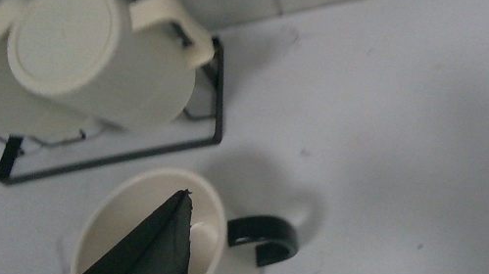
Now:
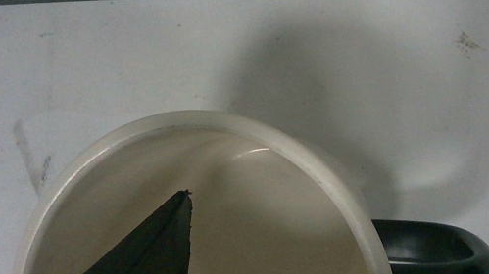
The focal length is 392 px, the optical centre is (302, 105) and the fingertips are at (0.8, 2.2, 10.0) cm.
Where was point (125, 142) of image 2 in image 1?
[136, 182]
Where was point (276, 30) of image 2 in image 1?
[210, 164]
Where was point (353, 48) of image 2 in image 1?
[249, 166]
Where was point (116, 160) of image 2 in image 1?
[130, 194]
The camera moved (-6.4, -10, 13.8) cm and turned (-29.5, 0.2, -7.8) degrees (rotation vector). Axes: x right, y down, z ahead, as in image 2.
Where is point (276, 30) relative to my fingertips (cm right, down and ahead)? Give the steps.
Match in image 1: (210, 164)
Lens distortion: small
Without the rotation = (210, 164) rotated by (29.5, -0.2, 7.8) degrees = (209, -59)
Shift in y = -59 − 30 = -89 px
Pixels from centre = -59 − 105 = -164 px
Depth = (focal length × move down − pixels from centre × move ahead) / shift = (392 × (-10) − (-164) × 13.8) / (-89) = (-3920 − (-2263.2)) / (-89) = -1656.8 / (-89) = 18.6 cm
Right of the camera = (x − centre x) × depth / focal length = (276 − 302) × 18.6 / 392 = -1.2 cm
Down from the camera = (y − centre y) × depth / focal length = (30 − 105) × 18.6 / 392 = -3.6 cm
From the fingertips = (right, down, depth) − fingertips = (-1.2, -3.6, 18.6) − (0.8, 2.2, 10.0) = (-2.0, -5.8, 8.6) cm
Between the fingers? no
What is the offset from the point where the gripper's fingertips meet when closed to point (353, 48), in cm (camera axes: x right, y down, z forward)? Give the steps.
Match in image 1: (249, 166)
Lens distortion: small
Without the rotation = (249, 166) rotated by (29.5, -0.2, 7.8) degrees = (251, -51)
Shift in x = 251 − 353 = -102 px
Pixels from centre = 251 − 302 = -51 px
Depth = (focal length × move right − pixels from centre × move ahead) / shift = (392 × (-6.4) − (-51) × 13.8) / (-102) = (-2508.8 − (-703.8)) / (-102) = -1805 / (-102) = 17.7 cm
Right of the camera = (x − centre x) × depth / focal length = (353 − 302) × 17.7 / 392 = 2.3 cm
Down from the camera = (y − centre y) × depth / focal length = (48 − 105) × 17.7 / 392 = -2.6 cm
From the fingertips = (right, down, depth) − fingertips = (2.3, -2.6, 17.7) − (0.8, 2.2, 10.0) = (1.5, -4.8, 7.7) cm
Between the fingers? no
